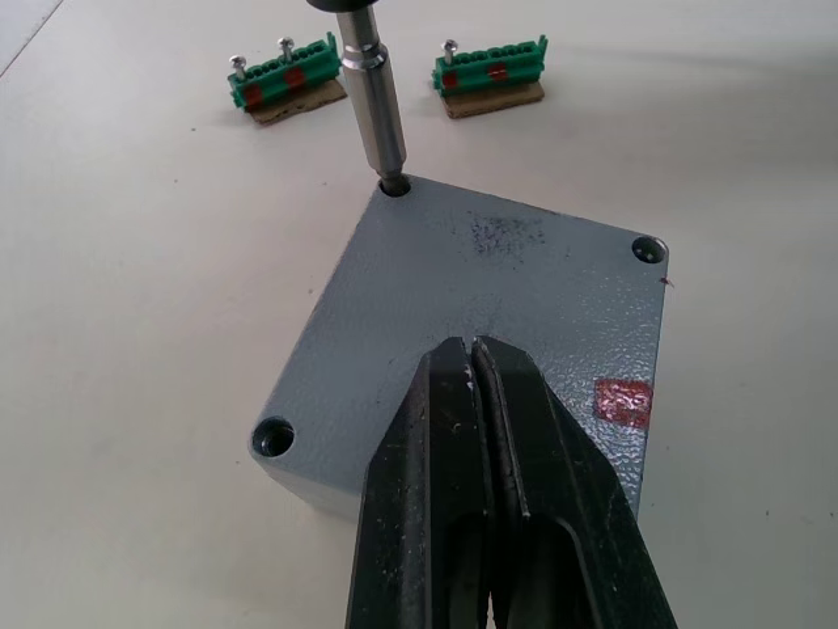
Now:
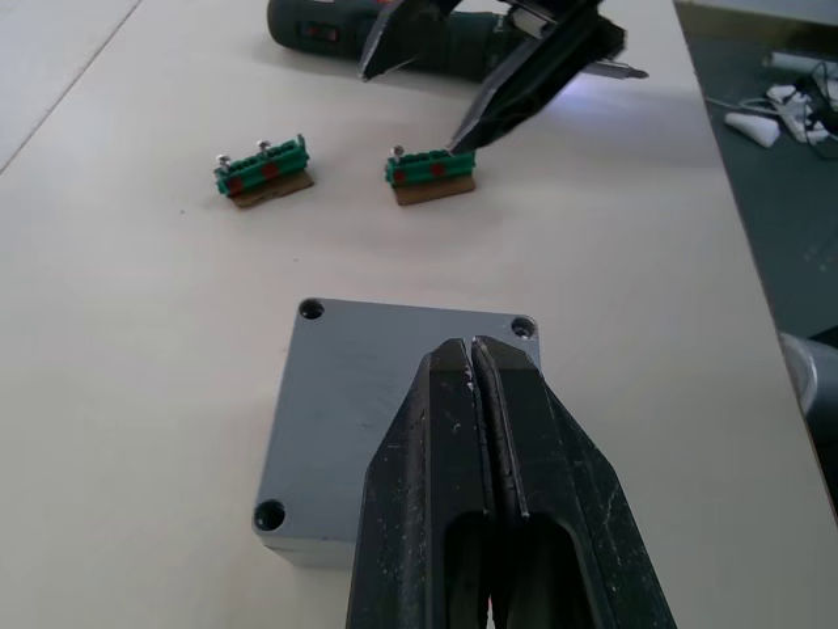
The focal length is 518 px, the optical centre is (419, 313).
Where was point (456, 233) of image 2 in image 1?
[520, 151]
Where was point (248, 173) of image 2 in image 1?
[268, 81]
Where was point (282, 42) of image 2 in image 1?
out of view
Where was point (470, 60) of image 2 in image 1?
out of view
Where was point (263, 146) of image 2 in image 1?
[286, 44]
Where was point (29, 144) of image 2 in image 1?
[22, 57]
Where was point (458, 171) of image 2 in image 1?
[523, 74]
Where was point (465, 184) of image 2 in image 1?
[531, 92]
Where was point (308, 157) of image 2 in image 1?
[340, 63]
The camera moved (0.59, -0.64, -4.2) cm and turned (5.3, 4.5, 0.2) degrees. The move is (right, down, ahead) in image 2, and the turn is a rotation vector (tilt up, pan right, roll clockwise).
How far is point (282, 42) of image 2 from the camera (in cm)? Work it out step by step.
Same point in image 1: out of view, so can't triangulate
Estimated depth ≈ 32.1 cm
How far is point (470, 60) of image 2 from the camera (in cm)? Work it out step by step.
Same point in image 1: out of view, so can't triangulate
Estimated depth ≈ 30.5 cm
